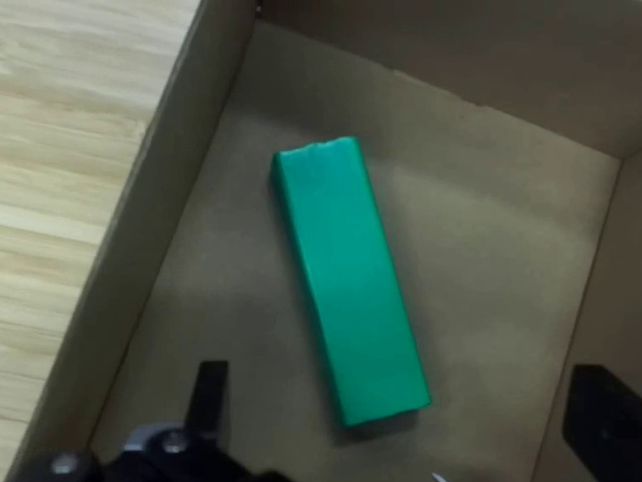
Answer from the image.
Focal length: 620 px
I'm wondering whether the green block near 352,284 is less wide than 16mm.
no
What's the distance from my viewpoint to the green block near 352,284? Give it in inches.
roughly 7.6in
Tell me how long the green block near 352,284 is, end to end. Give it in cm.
roughly 8.9cm
